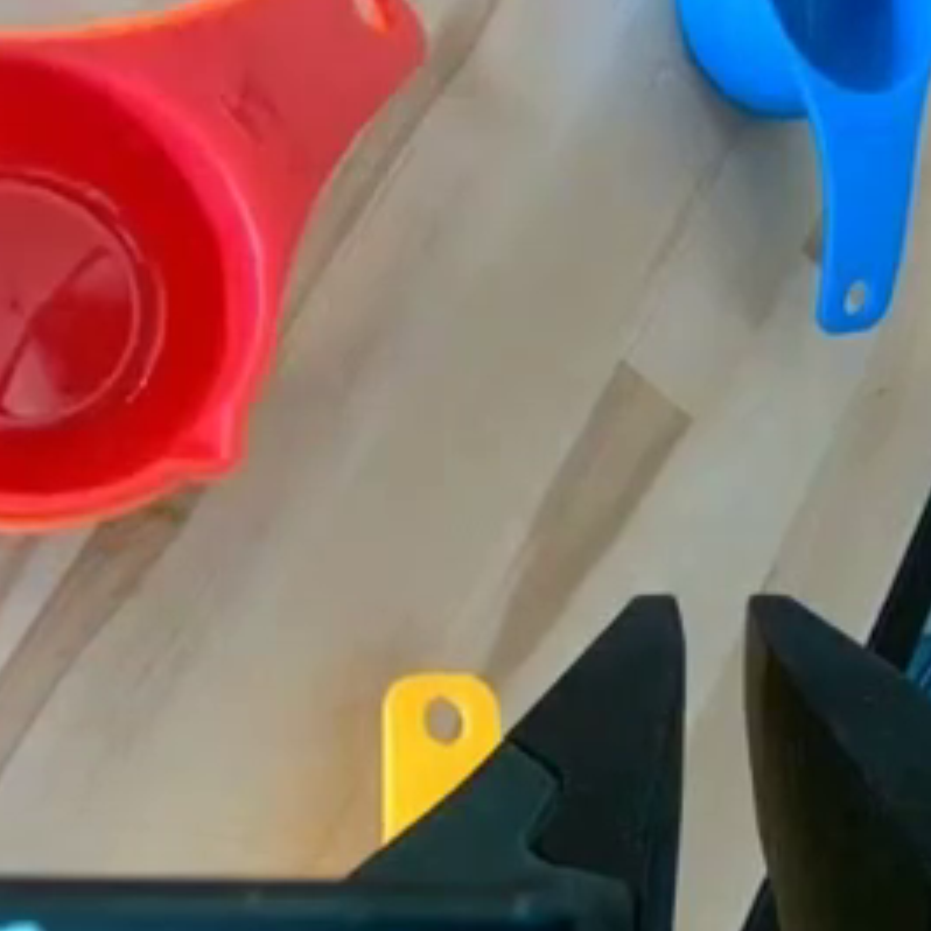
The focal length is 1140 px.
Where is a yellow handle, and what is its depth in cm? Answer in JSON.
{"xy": [407, 761], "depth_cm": 25.9}
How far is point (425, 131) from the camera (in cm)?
29.4
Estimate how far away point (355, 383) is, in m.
0.283
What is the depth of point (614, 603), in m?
0.327
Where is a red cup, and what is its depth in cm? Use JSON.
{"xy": [26, 201], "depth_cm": 22.6}
